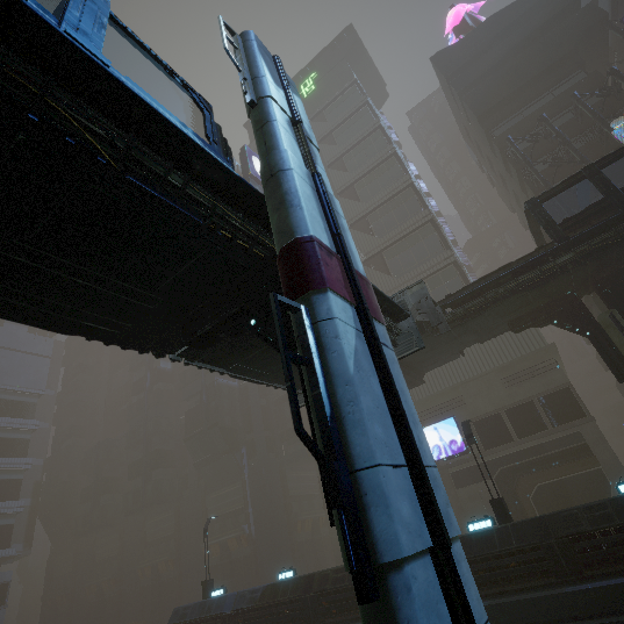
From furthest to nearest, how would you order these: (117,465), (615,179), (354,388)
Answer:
(117,465)
(615,179)
(354,388)

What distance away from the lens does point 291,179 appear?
6.89 meters

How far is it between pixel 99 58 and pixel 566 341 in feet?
237

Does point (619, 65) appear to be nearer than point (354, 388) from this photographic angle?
No

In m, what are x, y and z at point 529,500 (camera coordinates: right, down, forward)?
(15.68, 13.52, 26.19)

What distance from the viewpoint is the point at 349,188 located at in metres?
48.9

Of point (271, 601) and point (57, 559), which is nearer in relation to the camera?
point (271, 601)

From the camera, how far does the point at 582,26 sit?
30968 mm

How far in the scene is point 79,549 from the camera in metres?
57.3

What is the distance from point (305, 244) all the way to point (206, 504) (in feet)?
153

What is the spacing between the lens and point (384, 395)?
209 inches

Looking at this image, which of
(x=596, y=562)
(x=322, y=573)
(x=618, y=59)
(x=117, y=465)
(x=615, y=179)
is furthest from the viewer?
(x=117, y=465)

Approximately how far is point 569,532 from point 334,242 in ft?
49.0

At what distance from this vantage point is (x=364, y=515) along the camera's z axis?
3940mm

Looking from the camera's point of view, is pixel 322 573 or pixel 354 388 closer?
pixel 354 388

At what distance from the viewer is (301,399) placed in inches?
574

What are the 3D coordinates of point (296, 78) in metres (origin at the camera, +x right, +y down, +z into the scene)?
(-2.52, -41.02, 65.35)

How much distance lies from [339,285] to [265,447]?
41.2 metres

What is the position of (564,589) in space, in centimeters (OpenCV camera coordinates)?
(892, 979, 1279)

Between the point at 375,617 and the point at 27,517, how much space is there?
74.5 meters

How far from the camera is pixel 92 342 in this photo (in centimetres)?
7589

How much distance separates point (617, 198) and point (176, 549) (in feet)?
174

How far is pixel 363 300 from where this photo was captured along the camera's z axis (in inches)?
242
